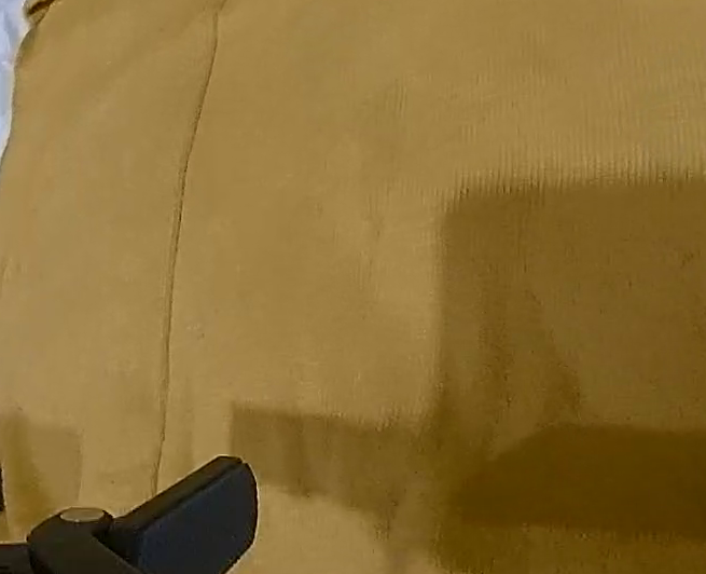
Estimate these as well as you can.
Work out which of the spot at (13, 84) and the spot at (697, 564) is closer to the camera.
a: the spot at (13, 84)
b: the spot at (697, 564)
b
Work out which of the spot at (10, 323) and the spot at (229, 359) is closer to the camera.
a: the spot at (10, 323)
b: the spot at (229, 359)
b
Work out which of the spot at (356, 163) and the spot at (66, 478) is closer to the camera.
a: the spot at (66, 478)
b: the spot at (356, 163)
b
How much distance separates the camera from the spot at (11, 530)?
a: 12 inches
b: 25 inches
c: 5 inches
a
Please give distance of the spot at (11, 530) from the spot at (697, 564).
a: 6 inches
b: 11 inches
b
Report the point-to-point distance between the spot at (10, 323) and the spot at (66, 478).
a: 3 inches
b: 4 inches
b
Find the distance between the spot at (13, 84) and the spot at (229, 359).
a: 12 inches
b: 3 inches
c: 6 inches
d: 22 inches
a
